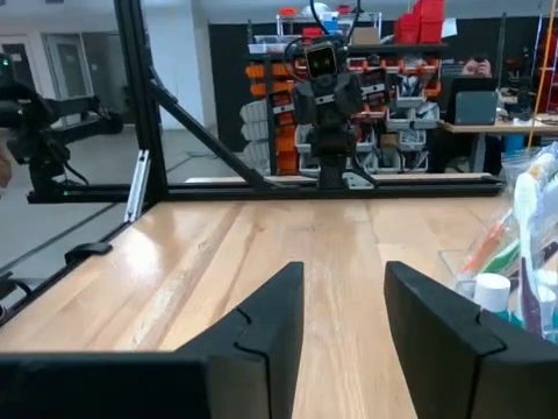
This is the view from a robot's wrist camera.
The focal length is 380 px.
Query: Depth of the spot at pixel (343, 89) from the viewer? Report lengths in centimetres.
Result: Approx. 53.3 centimetres.
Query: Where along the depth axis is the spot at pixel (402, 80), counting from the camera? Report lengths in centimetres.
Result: Approx. 211.3 centimetres.
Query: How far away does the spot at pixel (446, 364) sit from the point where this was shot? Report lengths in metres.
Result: Approx. 0.066 metres.
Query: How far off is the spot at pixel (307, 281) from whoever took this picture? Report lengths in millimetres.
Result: Approx. 462 millimetres.
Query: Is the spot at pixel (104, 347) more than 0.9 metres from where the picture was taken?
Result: No.
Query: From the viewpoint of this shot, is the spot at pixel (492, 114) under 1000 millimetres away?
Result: No.
